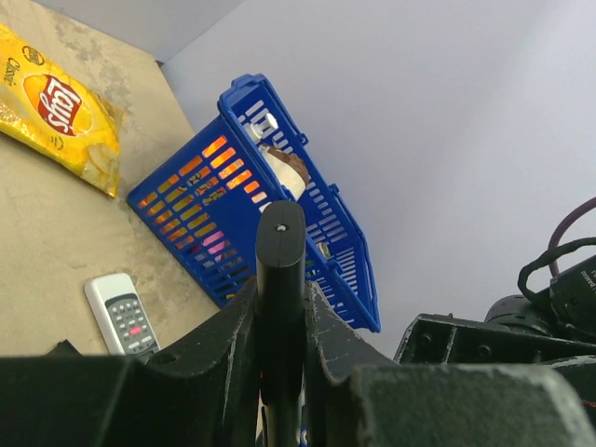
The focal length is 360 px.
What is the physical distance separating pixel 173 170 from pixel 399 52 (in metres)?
0.503

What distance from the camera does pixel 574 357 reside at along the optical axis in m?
0.166

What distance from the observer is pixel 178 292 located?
505 mm

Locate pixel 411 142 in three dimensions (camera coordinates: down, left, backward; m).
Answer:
(-0.168, -0.213, -0.719)

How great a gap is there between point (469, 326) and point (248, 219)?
33.1 cm

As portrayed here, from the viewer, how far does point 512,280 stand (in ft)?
2.330

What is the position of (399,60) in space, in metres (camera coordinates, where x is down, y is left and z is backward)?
(-0.324, -0.185, -0.701)

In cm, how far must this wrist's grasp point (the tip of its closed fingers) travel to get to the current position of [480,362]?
11.9

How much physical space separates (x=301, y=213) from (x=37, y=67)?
48.8 centimetres

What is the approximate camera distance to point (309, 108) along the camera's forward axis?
759 mm

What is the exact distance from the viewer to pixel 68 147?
0.416m

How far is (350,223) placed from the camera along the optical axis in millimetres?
743

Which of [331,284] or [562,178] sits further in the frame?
[562,178]

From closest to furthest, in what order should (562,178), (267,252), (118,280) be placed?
(267,252)
(118,280)
(562,178)

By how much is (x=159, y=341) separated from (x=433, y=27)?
705mm

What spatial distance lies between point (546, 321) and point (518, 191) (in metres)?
0.512

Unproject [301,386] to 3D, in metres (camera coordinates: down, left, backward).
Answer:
(0.055, 0.001, -0.124)

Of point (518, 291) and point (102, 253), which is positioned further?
point (518, 291)

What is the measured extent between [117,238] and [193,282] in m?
0.131

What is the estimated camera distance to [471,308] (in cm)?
73.8

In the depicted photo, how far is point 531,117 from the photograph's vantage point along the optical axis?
25.93 inches

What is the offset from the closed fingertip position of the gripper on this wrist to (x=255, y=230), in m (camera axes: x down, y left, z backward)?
(-0.019, 0.056, -0.333)

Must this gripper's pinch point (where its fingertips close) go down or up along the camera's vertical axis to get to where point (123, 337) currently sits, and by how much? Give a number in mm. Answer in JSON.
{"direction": "down", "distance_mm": 91}

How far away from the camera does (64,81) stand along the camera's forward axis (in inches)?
18.12

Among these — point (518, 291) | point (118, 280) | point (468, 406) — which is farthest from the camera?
point (518, 291)

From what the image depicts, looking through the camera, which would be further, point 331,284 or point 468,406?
point 331,284

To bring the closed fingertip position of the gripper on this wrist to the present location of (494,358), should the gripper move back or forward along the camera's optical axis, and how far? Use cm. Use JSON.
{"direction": "forward", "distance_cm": 3.8}
